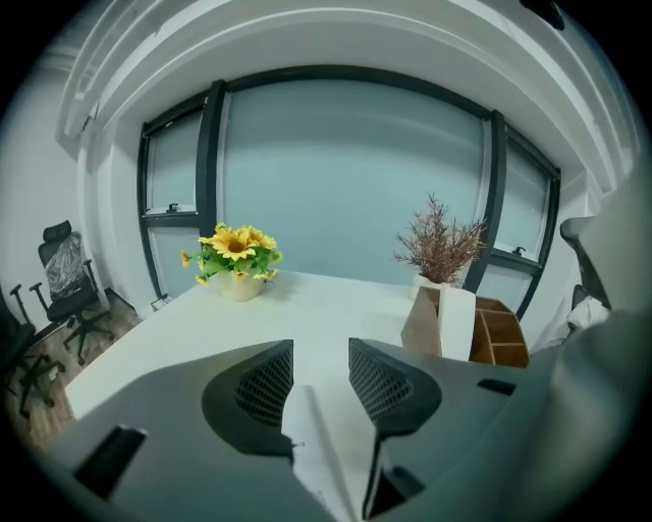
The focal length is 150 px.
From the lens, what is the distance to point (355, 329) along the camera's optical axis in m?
0.29

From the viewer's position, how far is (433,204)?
0.31 m

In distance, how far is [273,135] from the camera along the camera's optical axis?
2.140 feet

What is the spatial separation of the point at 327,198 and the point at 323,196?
23mm

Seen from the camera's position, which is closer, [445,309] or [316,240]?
[445,309]

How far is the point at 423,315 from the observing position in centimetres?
20.9

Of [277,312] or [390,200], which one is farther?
[390,200]

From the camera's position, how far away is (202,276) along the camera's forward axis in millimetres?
291

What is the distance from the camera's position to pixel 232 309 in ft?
0.99

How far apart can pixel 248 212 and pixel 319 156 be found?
0.50m

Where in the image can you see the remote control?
(321, 449)

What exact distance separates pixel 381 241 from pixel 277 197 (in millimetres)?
601

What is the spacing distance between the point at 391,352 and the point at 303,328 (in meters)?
0.23

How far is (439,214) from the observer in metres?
0.31

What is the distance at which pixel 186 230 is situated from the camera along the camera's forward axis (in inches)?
33.90

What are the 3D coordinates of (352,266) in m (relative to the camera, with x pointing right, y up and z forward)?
(0.158, -0.019, 0.854)

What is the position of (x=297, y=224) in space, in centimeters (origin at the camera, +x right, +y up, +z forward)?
(-14.3, 20.6, 80.6)

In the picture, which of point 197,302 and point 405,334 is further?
point 197,302
